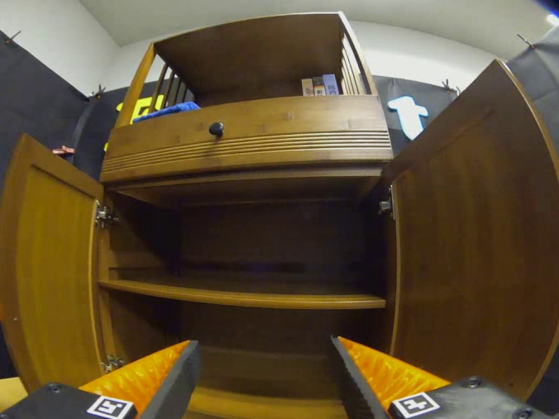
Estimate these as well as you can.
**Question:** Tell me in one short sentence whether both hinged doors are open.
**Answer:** Yes, both hinged doors are open.

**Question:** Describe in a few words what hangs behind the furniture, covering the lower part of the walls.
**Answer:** Dark fabric-like sheets

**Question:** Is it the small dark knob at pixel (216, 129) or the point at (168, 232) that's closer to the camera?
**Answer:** the small dark knob at pixel (216, 129)

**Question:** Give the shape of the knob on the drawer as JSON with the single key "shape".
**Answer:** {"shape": "round"}

